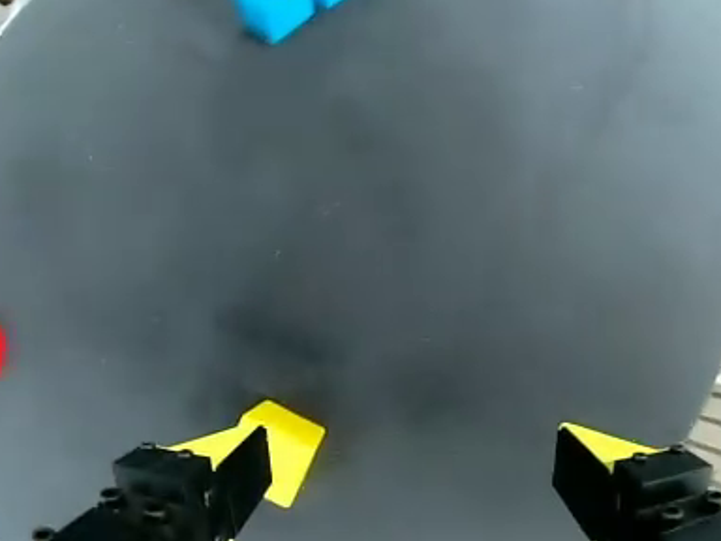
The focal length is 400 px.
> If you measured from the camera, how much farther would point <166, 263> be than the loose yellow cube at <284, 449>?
3.9 centimetres.
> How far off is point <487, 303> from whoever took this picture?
16.8 centimetres.
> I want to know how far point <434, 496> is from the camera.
15.6 centimetres.
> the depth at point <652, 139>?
17.6 centimetres.
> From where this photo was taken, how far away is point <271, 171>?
18.1 centimetres.
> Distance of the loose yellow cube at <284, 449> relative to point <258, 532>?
6.5 centimetres.
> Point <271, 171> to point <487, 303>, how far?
11.6 centimetres.
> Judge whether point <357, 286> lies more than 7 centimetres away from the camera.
Yes.
